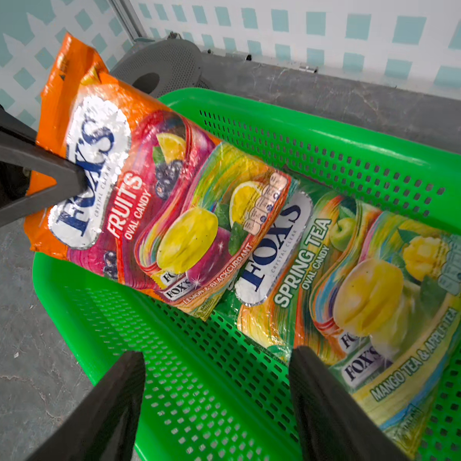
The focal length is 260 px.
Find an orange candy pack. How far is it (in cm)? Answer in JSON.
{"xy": [171, 216], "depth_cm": 17.1}
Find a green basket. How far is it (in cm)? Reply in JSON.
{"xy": [218, 412], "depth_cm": 21.1}
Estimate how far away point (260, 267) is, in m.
0.20
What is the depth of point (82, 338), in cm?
20.9
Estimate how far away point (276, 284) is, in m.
0.20
